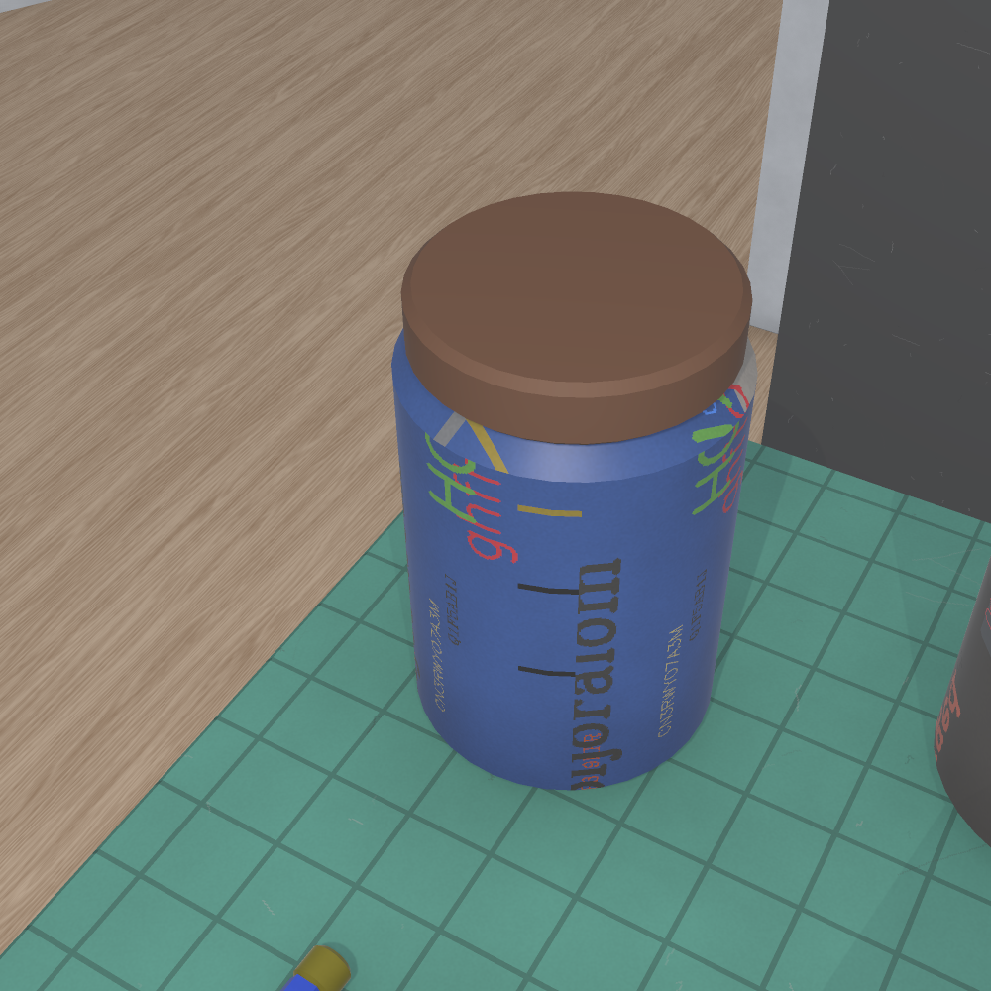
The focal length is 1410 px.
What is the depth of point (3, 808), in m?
1.371
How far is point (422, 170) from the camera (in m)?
2.239
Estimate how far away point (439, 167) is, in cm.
224.5
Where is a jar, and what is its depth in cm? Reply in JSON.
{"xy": [571, 480], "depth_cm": 26.5}
